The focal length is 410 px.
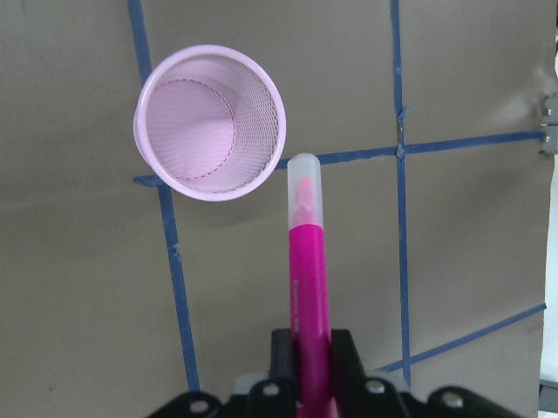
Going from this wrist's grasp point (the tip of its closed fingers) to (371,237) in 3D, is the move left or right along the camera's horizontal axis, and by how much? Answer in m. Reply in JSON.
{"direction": "right", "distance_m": 0.083}

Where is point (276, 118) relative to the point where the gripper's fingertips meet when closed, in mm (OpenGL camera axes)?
(-14, 115, -98)

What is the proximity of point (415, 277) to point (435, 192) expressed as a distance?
98 mm

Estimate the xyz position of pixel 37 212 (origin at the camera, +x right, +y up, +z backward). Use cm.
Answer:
(-17.9, -0.3, -29.7)

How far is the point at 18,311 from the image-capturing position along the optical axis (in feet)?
0.993

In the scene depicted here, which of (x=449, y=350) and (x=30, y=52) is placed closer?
(x=30, y=52)

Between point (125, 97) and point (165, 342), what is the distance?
20.7 centimetres

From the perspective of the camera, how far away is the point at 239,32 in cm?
33.4

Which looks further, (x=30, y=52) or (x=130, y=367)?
(x=130, y=367)

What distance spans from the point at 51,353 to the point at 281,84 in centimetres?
28.8

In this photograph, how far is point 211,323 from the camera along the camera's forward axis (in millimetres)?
366

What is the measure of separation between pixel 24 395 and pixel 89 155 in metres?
0.194

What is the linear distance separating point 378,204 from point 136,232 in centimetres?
23.7

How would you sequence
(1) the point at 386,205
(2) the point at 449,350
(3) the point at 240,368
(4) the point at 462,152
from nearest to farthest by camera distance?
(3) the point at 240,368
(1) the point at 386,205
(4) the point at 462,152
(2) the point at 449,350

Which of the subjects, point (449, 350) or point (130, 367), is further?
point (449, 350)

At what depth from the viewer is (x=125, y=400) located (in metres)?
0.346

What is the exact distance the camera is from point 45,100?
288mm

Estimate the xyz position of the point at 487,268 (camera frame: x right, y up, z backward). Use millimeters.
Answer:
(255, -73, -499)

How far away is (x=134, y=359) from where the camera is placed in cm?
34.3

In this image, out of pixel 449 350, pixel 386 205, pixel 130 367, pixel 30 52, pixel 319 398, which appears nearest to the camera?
pixel 319 398

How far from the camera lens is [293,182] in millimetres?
179

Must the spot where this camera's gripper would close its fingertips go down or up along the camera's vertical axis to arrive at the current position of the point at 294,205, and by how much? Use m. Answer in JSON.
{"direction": "up", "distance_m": 0.059}

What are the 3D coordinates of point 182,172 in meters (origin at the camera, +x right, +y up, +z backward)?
(-0.080, 0.030, -0.330)

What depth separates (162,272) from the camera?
0.341 metres

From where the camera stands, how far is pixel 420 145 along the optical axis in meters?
0.428

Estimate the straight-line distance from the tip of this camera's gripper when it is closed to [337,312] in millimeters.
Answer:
268

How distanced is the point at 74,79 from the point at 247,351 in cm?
27.3
